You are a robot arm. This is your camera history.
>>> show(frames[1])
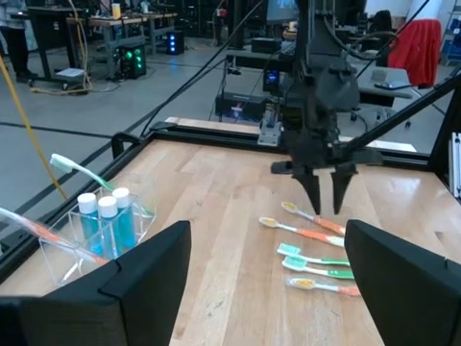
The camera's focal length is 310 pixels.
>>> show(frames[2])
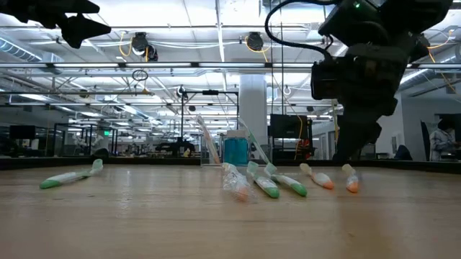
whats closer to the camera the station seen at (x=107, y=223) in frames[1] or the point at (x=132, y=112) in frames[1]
the station seen at (x=107, y=223) in frames[1]
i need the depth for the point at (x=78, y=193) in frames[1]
~1.8 feet
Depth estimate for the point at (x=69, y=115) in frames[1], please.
~10.6 feet
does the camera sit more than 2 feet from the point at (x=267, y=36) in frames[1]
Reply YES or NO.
YES
